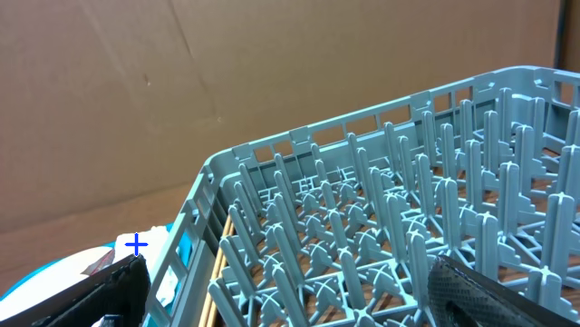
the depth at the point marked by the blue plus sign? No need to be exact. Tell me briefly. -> Roughly 15 inches from the viewpoint.
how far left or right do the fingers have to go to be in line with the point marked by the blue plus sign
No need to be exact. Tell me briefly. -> Approximately 8 inches left.
